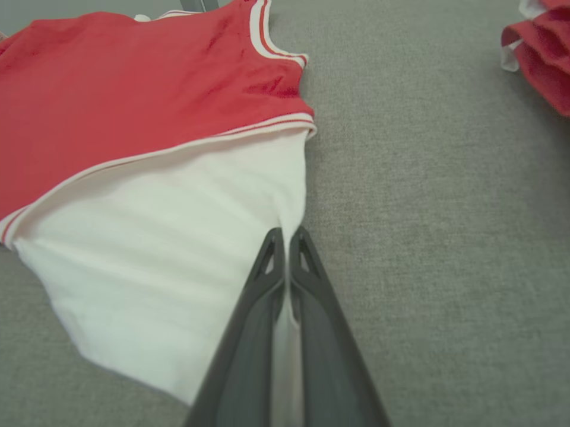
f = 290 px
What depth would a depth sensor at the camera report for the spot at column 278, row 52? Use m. 0.202 m
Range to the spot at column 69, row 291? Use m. 0.126 m
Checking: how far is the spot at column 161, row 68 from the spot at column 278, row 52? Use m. 0.086 m
